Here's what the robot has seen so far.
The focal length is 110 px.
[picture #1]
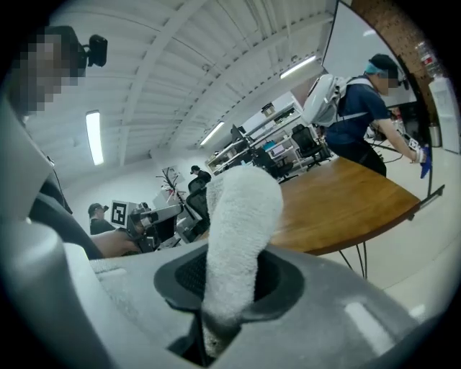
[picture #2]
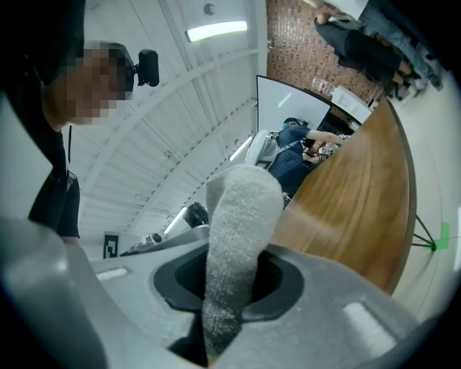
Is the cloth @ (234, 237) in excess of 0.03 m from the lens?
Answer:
Yes
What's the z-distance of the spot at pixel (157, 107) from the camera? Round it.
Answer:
1.4 m
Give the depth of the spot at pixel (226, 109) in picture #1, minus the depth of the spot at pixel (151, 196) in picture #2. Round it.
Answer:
0.9 m
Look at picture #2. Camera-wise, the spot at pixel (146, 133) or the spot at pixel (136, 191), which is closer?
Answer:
The spot at pixel (146, 133)
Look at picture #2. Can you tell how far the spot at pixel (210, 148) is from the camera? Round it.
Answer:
3.1 m
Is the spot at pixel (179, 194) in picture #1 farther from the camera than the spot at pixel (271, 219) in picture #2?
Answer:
Yes
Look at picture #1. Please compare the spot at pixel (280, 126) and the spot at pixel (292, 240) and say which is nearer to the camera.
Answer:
The spot at pixel (292, 240)
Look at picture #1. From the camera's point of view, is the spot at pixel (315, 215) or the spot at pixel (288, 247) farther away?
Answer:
The spot at pixel (315, 215)
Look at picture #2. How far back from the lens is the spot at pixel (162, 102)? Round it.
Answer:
1.3 m
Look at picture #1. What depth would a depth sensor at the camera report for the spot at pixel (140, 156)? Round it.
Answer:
2.5 m
